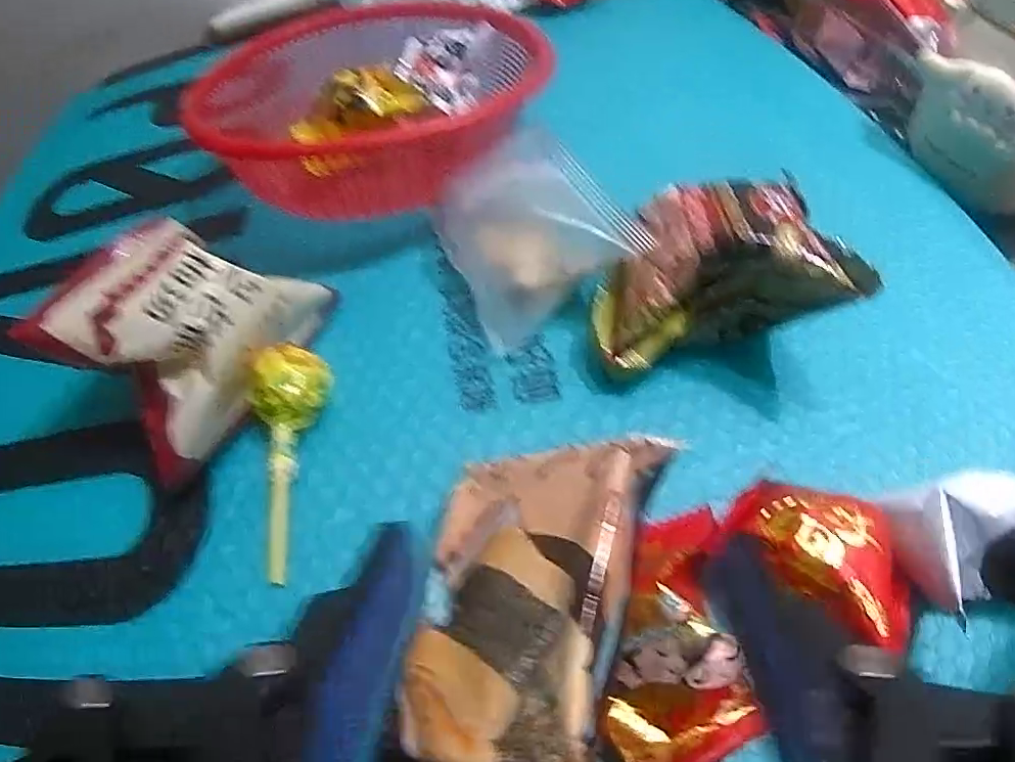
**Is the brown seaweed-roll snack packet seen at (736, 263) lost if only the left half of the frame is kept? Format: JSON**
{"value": "yes"}

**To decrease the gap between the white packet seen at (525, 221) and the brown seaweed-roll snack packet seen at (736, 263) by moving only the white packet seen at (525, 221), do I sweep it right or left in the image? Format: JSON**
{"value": "right"}

